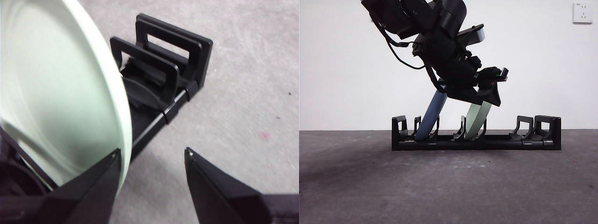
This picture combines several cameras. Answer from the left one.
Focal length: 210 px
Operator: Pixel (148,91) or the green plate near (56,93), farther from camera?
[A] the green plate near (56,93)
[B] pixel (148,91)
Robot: [B] pixel (148,91)
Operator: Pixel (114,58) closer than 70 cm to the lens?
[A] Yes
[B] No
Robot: [A] Yes
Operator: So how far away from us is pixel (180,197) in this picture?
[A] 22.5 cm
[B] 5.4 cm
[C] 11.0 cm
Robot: [A] 22.5 cm
